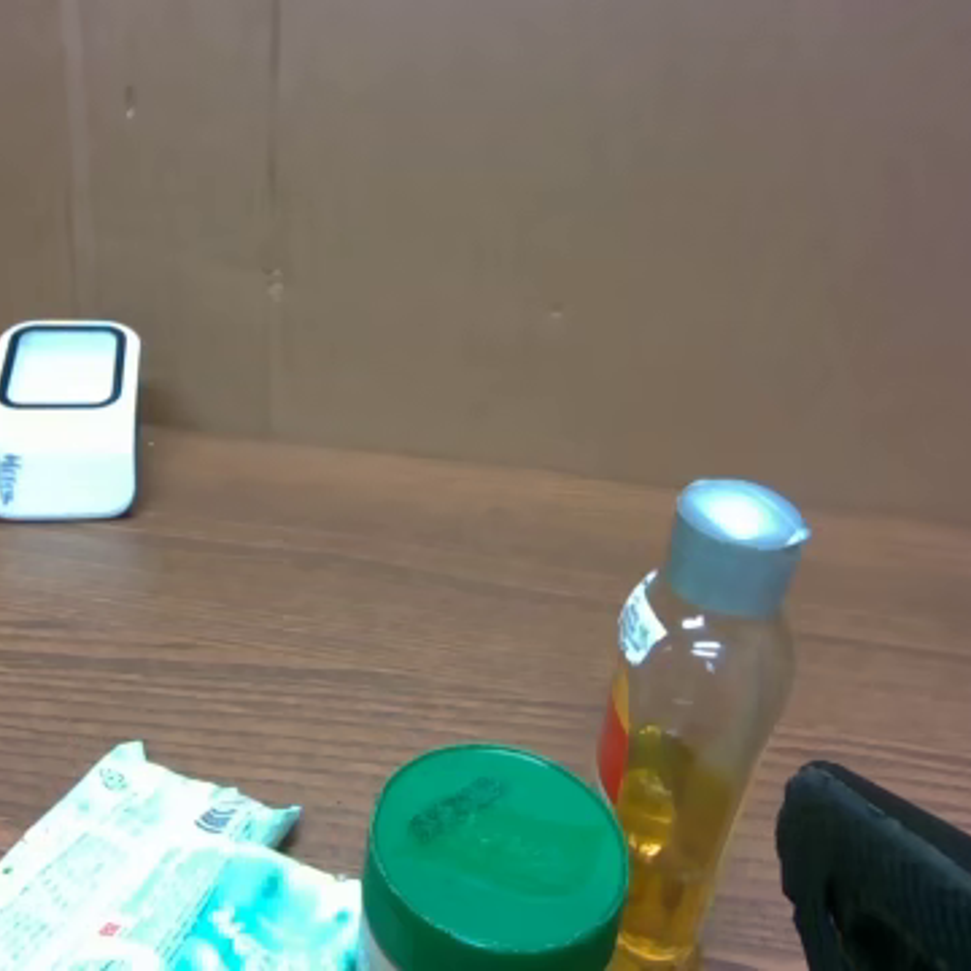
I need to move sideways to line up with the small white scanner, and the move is 178 mm to the left.
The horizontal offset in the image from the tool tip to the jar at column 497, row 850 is 32 mm to the right.
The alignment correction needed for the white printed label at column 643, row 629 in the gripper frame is 73 mm to the right and 59 mm down.
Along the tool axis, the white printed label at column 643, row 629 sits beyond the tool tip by 121 mm.
